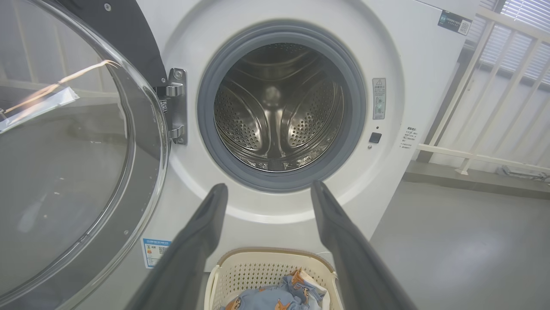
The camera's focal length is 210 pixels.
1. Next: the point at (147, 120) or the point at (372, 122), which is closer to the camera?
point at (147, 120)
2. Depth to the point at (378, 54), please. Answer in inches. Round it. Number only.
15
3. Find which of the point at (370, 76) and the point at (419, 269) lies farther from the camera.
point at (419, 269)
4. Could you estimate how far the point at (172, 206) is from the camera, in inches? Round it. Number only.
18
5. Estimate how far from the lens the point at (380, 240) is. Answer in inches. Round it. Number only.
32
